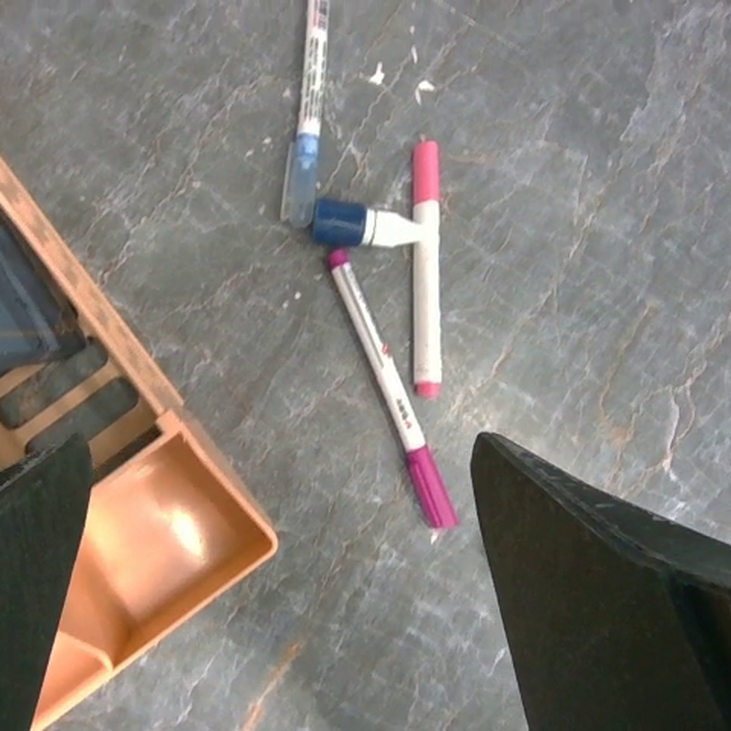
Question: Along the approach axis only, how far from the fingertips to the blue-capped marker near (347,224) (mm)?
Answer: Around 164 millimeters forward.

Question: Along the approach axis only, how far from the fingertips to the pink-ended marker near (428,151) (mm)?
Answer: Around 202 millimeters forward.

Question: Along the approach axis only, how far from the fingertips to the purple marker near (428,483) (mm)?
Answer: Around 72 millimeters forward.

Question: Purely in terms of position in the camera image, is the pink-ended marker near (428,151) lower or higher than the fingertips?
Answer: In the camera image, the pink-ended marker near (428,151) appears higher than the fingertips.

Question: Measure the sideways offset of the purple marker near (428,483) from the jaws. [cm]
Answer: Estimate: 6.7 centimeters to the right.

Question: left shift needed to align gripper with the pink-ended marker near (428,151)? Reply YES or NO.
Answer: NO

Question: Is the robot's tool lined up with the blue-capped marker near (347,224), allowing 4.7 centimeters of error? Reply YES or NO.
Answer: NO

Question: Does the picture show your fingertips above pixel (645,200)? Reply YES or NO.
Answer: NO.

